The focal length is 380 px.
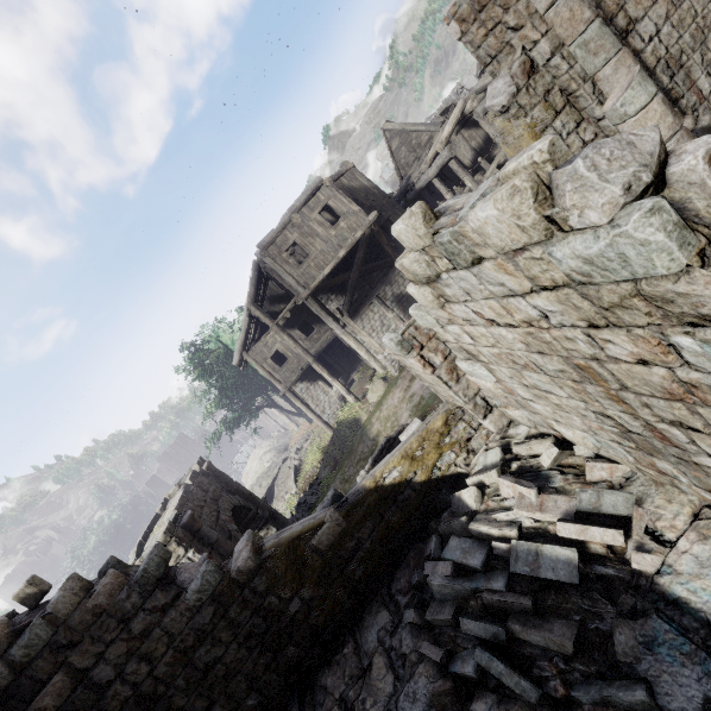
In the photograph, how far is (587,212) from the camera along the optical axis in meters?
2.02

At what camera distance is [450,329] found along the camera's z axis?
5204 millimetres

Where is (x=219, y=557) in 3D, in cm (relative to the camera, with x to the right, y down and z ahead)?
(-405, 595, 1133)

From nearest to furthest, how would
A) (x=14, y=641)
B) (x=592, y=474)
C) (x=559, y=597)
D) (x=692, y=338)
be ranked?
1. (x=692, y=338)
2. (x=559, y=597)
3. (x=592, y=474)
4. (x=14, y=641)

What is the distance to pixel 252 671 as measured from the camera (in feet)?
21.9

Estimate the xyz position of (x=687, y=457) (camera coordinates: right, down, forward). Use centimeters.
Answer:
(301, 91, 352)

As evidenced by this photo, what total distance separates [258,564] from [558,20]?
34.3 ft

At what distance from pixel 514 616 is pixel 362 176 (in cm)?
1998

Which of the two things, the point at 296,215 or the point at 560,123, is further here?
the point at 296,215

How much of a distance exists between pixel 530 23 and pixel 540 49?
431 mm

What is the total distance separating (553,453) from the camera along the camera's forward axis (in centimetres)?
547

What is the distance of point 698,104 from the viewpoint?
7623 mm

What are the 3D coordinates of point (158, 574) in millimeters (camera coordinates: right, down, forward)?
(-3240, 3592, 6272)

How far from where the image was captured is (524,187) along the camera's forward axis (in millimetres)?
2188

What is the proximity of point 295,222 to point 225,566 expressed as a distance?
47.7 feet

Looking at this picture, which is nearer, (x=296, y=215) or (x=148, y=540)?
(x=148, y=540)

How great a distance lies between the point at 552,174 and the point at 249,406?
1270 inches

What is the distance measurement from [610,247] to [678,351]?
96 centimetres

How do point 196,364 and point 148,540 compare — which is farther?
point 196,364

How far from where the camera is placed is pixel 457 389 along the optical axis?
6.79 metres

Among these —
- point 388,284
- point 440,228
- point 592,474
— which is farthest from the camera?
point 388,284

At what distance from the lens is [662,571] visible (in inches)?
156

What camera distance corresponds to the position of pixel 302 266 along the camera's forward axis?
1763 cm
